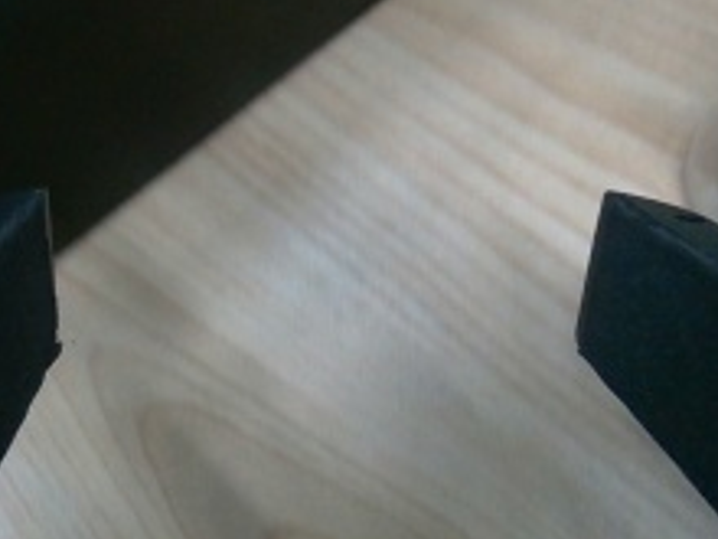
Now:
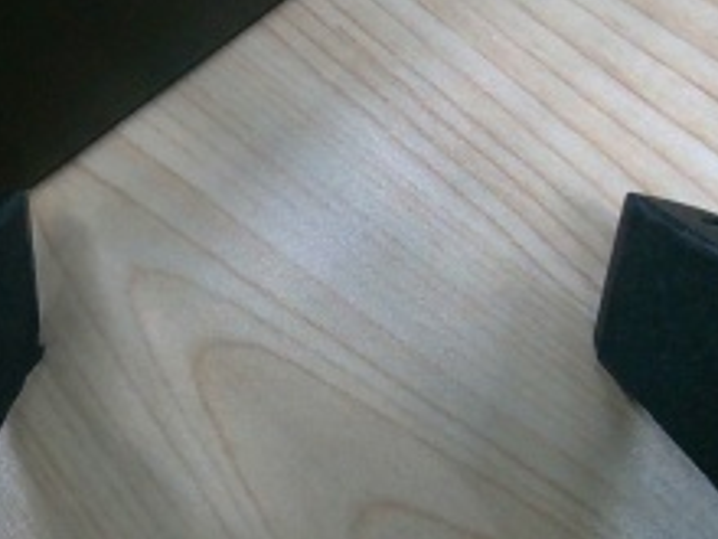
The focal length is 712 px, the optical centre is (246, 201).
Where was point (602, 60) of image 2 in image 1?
[481, 158]
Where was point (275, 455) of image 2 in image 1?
[202, 494]
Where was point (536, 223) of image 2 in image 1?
[421, 297]
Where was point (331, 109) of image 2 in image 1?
[256, 212]
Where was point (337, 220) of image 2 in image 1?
[258, 302]
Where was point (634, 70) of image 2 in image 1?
[508, 165]
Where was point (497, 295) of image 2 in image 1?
[387, 357]
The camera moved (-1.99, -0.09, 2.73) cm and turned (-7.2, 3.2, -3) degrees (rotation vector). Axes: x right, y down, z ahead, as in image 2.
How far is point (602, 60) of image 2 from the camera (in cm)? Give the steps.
Same point in image 1: (481, 158)
Lens distortion: small
With the camera's turn undone = (481, 158) rotated by (7.2, -3.2, 3) degrees = (445, 80)
Shift in x = 445 − 602 = -157 px
Pixels from centre = 445 − 246 = 199 px
Depth = (focal length × move right − pixels from centre × move ahead) ÷ shift = (712 × (-1.99) − 199 × 2.73) ÷ (-157) = (-1416.88 − 543.27) ÷ (-157) = -1960.15 ÷ (-157) = 12.5 cm
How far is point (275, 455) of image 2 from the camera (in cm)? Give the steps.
Same point in image 1: (202, 494)
Lens distortion: small
With the camera's turn undone = (202, 494) rotated by (7.2, -3.2, 3) degrees = (152, 392)
Shift in x = 152 − 275 = -123 px
Pixels from centre = 152 − 246 = -94 px
Depth = (focal length × move right − pixels from centre × move ahead) ÷ shift = (712 × (-1.99) − (-94) × 2.73) ÷ (-123) = (-1416.88 − (-256.62)) ÷ (-123) = -1160.26 ÷ (-123) = 9.4 cm
